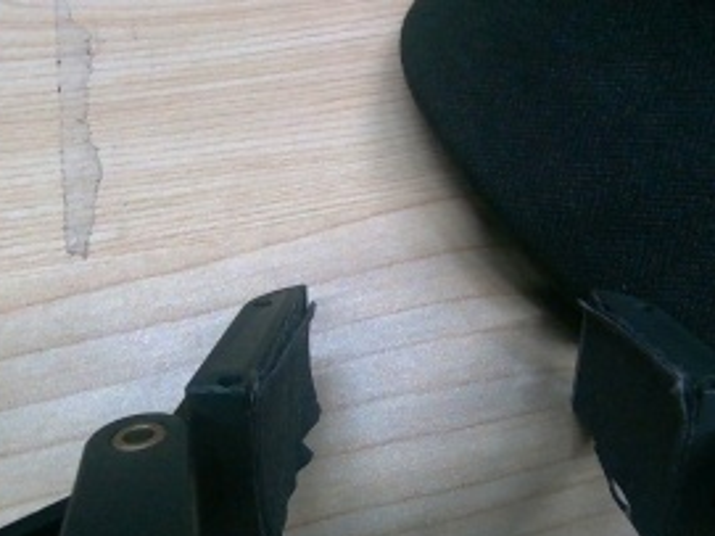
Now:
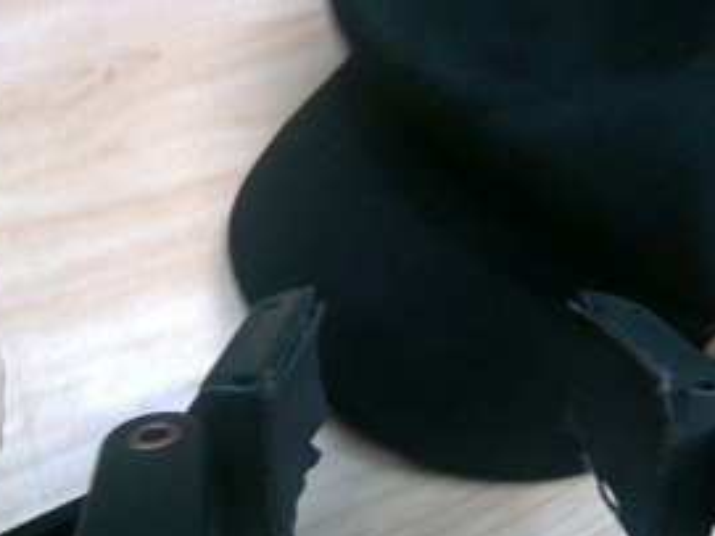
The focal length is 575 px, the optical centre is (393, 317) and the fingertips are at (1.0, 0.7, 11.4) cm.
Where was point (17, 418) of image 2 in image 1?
[109, 226]
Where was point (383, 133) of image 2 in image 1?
out of view
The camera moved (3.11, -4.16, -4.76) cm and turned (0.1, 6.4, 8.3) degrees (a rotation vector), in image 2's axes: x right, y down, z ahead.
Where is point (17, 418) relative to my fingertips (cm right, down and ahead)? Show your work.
In image 1: (109, 226)
Lens distortion: small
Corrected for the turn = (109, 226) rotated by (-0.1, -6.4, -8.3) degrees = (13, 271)
Shift in y = 271 - 418 = -147 px
Pixels from centre = 271 - 317 = -46 px
Depth = (focal length * move down - pixels from centre * move ahead) / shift = (575 * (-4.16) - (-46) * (-4.76)) / (-147) = (-2392 - 218.96) / (-147) = -2610.96 / (-147) = 17.8 cm
Right of the camera: about -11.8 cm
Down from the camera: about 3.2 cm
From the fingertips = (right, down, depth) - fingertips = (-11.8, 3.2, 17.8) - (1.0, 0.7, 11.4) = (-12.8, 2.5, 6.4) cm
Would the fingertips close on that exact spot? no
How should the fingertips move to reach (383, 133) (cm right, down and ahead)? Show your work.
In image 1: out of view, so can't triangulate
Depth: about 21.2 cm
Right of the camera = (x - centre x) * depth / focal length = (383 - 393) * 21.2 / 575 = -0.4 cm
Down from the camera = (y - centre y) * depth / focal length = (133 - 317) * 21.2 / 575 = -6.8 cm
From the fingertips = (right, down, depth) - fingertips = (-0.4, -6.8, 21.2) - (1.0, 0.7, 11.4) = (-1.4, -7.5, 9.8) cm
Would the fingertips close on that exact spot? no
